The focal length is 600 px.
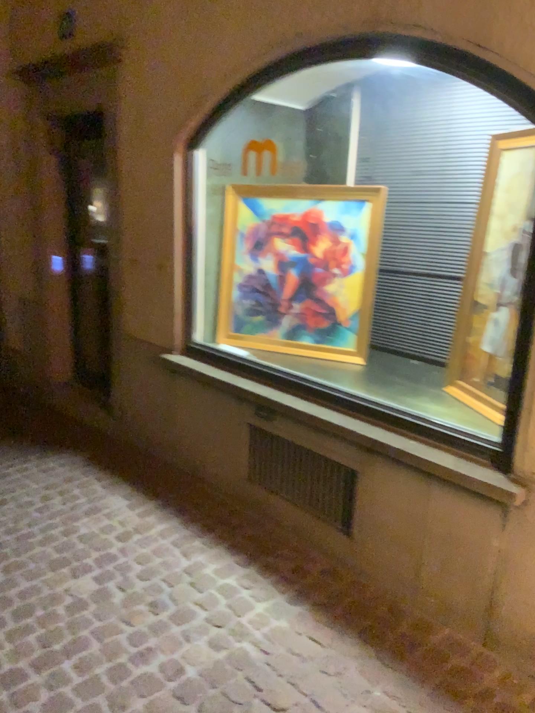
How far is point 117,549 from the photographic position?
8.81 feet

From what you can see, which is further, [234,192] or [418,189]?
[418,189]

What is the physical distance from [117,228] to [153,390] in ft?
3.28

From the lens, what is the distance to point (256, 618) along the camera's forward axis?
2246 millimetres

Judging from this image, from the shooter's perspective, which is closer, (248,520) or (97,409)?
(248,520)

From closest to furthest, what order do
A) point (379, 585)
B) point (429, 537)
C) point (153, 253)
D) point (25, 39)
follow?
1. point (429, 537)
2. point (379, 585)
3. point (153, 253)
4. point (25, 39)

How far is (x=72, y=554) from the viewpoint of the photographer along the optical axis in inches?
104

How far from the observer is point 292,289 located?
3322 millimetres

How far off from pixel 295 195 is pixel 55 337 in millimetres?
2606

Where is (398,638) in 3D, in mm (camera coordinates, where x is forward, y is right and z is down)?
(2162, 478, 1047)

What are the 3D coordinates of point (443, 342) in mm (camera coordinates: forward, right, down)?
(3154, 933, -32)

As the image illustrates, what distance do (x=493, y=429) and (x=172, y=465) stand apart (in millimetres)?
1887

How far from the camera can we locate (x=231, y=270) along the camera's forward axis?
3.43 metres

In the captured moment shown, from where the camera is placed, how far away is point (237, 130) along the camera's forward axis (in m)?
3.32

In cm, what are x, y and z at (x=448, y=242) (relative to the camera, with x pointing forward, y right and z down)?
(307, 94, -55)

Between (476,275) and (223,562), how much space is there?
1641 millimetres

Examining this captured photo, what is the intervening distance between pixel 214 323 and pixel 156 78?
1358 mm

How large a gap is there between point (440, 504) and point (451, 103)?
1.98 meters

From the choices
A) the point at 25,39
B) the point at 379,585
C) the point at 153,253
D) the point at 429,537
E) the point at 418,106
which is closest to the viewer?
the point at 429,537

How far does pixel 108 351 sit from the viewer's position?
4.70 meters

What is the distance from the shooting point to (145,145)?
3328 millimetres

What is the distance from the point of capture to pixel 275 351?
11.0ft

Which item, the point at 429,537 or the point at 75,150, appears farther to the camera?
the point at 75,150
